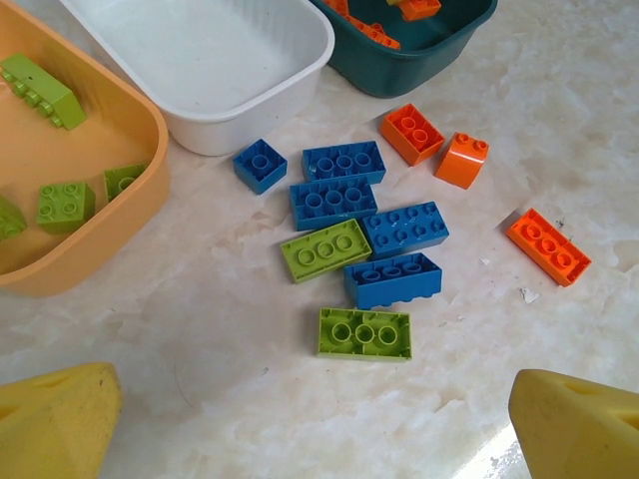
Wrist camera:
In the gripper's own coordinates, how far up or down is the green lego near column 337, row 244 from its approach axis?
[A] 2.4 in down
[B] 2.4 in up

A

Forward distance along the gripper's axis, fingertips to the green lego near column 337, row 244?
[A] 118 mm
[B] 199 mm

B

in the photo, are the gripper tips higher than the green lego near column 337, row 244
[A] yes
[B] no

B

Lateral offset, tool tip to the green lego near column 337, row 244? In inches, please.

0.7 in right

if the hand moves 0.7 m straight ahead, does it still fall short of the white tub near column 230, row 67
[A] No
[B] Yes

A

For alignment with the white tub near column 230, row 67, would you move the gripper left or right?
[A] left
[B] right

A

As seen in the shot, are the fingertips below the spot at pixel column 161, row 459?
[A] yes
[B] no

B

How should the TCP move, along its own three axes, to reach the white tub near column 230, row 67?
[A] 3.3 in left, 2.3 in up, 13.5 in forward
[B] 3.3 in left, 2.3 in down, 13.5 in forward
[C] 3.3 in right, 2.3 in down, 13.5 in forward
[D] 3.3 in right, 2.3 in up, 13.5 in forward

A

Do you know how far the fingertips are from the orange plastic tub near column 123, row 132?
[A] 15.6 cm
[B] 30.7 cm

B

